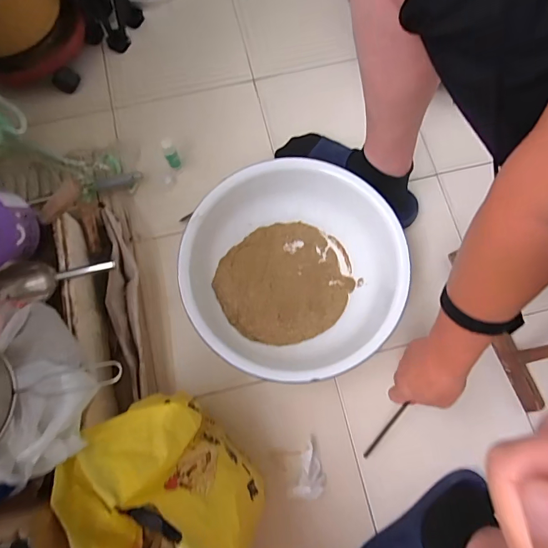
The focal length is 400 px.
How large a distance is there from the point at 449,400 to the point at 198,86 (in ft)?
2.489

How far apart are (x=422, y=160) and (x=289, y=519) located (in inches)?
27.17

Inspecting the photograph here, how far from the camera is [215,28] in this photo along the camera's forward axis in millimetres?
931

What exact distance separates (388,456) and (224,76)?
0.809 meters

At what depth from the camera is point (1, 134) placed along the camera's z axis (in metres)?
0.692

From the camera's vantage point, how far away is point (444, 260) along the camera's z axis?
28.35 inches

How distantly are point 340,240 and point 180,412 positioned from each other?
1.373 feet

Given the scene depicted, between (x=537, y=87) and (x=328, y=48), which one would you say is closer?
(x=537, y=87)

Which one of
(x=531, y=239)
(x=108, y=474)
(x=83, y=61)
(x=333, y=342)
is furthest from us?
(x=83, y=61)

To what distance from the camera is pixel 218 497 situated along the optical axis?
0.463m

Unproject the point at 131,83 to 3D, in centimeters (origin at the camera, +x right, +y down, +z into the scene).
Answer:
(-30.2, -40.6, 84.2)

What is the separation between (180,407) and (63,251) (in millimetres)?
299

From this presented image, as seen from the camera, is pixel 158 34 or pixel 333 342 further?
pixel 158 34

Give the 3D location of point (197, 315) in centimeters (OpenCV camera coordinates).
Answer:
(-11.7, 6.3, 60.0)

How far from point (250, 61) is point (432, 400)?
75.7 cm

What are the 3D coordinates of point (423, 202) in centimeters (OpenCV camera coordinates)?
(28.6, -13.7, 75.9)

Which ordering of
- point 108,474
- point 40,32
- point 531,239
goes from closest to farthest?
point 531,239 < point 108,474 < point 40,32

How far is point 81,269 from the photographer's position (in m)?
0.561

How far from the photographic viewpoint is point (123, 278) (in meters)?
0.696

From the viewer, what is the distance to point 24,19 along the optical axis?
702 millimetres

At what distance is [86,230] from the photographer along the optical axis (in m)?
0.643

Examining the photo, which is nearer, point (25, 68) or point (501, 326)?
point (501, 326)

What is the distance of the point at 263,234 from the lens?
736mm
